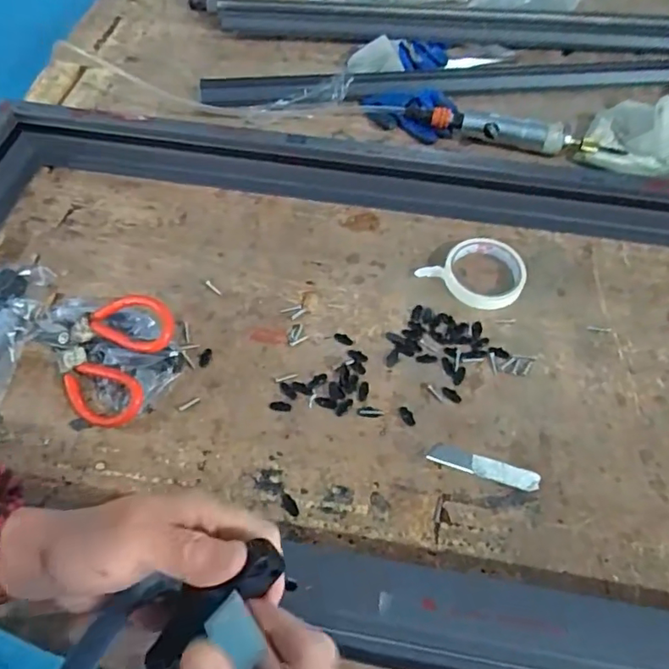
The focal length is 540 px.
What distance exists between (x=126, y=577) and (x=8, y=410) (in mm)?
375

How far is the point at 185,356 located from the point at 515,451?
0.350m

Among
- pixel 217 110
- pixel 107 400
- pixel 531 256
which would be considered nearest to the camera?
pixel 107 400

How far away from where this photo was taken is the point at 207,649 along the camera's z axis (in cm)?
23.0

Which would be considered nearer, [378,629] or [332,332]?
[378,629]

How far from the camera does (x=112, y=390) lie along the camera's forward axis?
55.6 centimetres

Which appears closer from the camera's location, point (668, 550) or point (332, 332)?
point (668, 550)

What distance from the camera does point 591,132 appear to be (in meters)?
0.746

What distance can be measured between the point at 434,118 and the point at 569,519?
53.3 centimetres

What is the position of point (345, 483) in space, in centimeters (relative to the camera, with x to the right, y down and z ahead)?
(1.0, 14.2, 51.5)

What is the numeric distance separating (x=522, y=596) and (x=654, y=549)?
163 millimetres

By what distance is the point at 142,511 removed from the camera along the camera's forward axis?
285 millimetres

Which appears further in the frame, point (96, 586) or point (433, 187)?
point (433, 187)

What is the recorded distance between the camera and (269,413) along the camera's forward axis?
1.801 feet

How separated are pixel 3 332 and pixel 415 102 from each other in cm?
59.1

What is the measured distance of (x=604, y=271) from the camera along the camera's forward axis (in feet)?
2.115

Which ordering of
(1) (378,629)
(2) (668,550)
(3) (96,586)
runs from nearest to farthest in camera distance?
(3) (96,586) < (1) (378,629) < (2) (668,550)

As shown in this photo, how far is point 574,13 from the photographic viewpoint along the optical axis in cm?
86.8

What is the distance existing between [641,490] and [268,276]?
44.4cm

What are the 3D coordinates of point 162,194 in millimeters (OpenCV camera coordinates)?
(-226, -184, 711)

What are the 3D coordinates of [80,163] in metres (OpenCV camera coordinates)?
(-0.348, -0.234, 0.743)

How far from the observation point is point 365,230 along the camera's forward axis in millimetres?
678

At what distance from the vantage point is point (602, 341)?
0.595 metres
